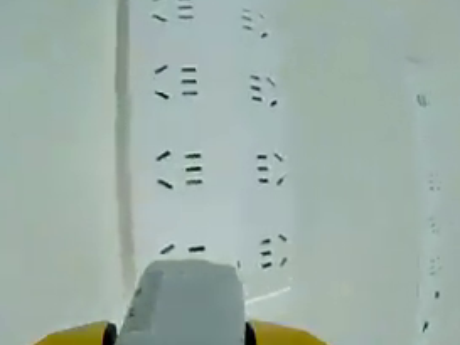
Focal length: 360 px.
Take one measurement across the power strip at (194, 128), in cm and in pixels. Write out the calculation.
True size ≈ 9.3 cm
Opposite edges: (119, 130), (282, 126)
Size in pixels = √((282 - 119)² + (130 - 126)²) = 163 px
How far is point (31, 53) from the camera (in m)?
0.183
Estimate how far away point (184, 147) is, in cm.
17.8
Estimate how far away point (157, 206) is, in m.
0.174
